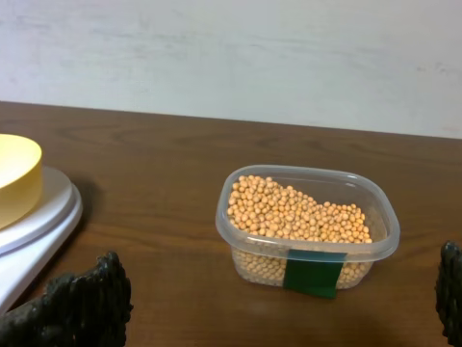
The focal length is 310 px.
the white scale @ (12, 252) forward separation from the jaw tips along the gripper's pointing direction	14.1 centimeters
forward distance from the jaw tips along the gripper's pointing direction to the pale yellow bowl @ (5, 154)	21.4 centimeters
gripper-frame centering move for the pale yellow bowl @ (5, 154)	left: 27.1 centimeters / down: 4.1 centimeters
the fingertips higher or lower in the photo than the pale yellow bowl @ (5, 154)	lower
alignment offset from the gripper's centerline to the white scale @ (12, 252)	left: 22.9 centimeters / down: 10.3 centimeters
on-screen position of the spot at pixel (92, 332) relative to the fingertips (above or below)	below
